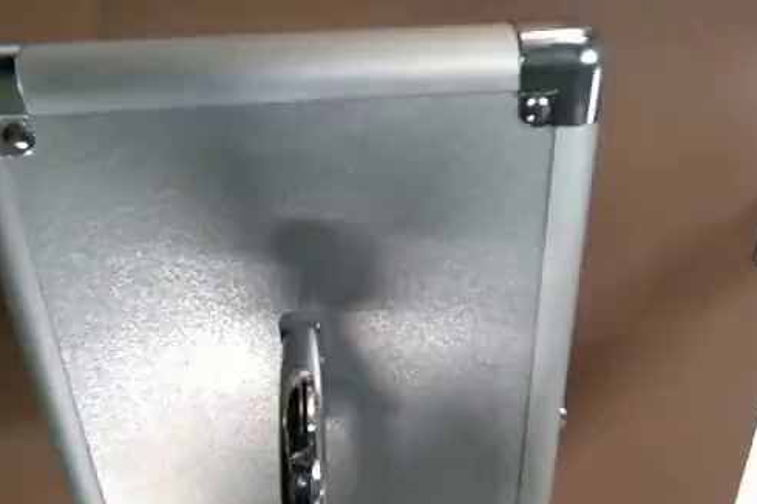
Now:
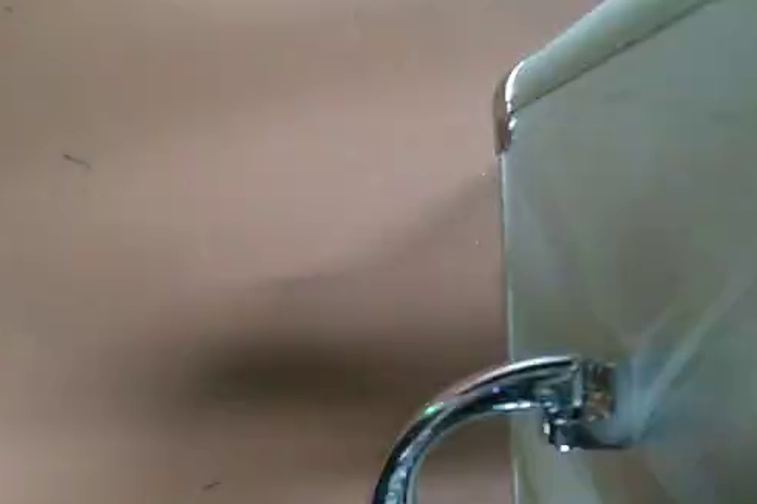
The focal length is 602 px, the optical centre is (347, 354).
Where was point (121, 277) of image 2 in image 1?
out of view
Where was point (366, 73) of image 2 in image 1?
out of view
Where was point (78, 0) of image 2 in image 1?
out of view
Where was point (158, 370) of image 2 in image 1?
out of view
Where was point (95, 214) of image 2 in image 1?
out of view
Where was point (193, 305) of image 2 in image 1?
out of view
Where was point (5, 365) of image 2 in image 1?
out of view
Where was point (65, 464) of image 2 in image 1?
out of view
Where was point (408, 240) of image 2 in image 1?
out of view
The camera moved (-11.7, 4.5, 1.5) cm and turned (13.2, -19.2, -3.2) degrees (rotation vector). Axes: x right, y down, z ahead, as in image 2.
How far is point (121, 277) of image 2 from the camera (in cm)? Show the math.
In image 1: out of view, so can't triangulate
Estimated depth ~ 34.4 cm
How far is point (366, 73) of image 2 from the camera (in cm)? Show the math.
In image 1: out of view, so can't triangulate
Estimated depth ~ 30.2 cm
